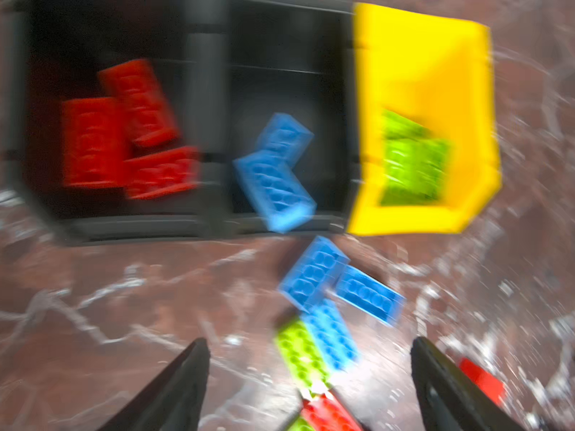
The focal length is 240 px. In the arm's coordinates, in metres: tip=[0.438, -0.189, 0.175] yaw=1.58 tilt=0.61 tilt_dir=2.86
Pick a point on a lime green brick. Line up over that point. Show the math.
Lime green brick: at (301, 353)
Going straight down, the gripper lands at: (282, 287)
Offset right in the picture ≈ 0.019 m
Offset up in the picture ≈ -0.060 m
Picture right, in the arm's axes = (cos(yaw), sin(yaw)) = (cos(1.58), sin(1.58)) = (-0.009, 1.000)
Picture up, in the arm's axes = (-sin(yaw), cos(yaw)) = (-1.000, -0.009)
Move = offset right · picture right + offset up · picture up = 0.019 · (-0.009, 1.000) + (-0.060) · (-1.000, -0.009) = (0.060, 0.020) m
Target = tip + move = (0.438, -0.189) + (0.060, 0.020) = (0.498, -0.169) m
Length of the move = √(0.060² + 0.020²) = 0.063 m
Already lined up (within 0.02 m)? 0.063 ≥ 0.02, so no
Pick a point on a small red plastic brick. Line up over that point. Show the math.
Small red plastic brick: at (129, 79)
Going straight down, the gripper lands at: (282, 287)
Offset right in the picture ≈ -0.137 m
Offset up in the picture ≈ 0.175 m
Picture right, in the arm's axes = (cos(yaw), sin(yaw)) = (cos(1.58), sin(1.58)) = (-0.009, 1.000)
Picture up, in the arm's axes = (-sin(yaw), cos(yaw)) = (-1.000, -0.009)
Move = offset right · picture right + offset up · picture up = -0.137 · (-0.009, 1.000) + 0.175 · (-1.000, -0.009) = (-0.174, -0.139) m
Target = tip + move = (0.438, -0.189) + (-0.174, -0.139) = (0.264, -0.328) m
Length of the move = √((-0.174)² + (-0.139)²) = 0.223 m
Already lined up (within 0.02 m)? 0.223 ≥ 0.02, so no
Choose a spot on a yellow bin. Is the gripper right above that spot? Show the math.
Yellow bin: at (423, 57)
Going straight down, the gripper lands at: (282, 287)
Offset right in the picture ≈ 0.139 m
Offset up in the picture ≈ 0.216 m
Picture right, in the arm's axes = (cos(yaw), sin(yaw)) = (cos(1.58), sin(1.58)) = (-0.009, 1.000)
Picture up, in the arm's axes = (-sin(yaw), cos(yaw)) = (-1.000, -0.009)
Move = offset right · picture right + offset up · picture up = 0.139 · (-0.009, 1.000) + 0.216 · (-1.000, -0.009) = (-0.217, 0.137) m
Target = tip + move = (0.438, -0.189) + (-0.217, 0.137) = (0.221, -0.052) m
Length of the move = √((-0.217)² + 0.137²) = 0.257 m
Lined up (within 0.02 m)? 0.257 ≥ 0.02, so no
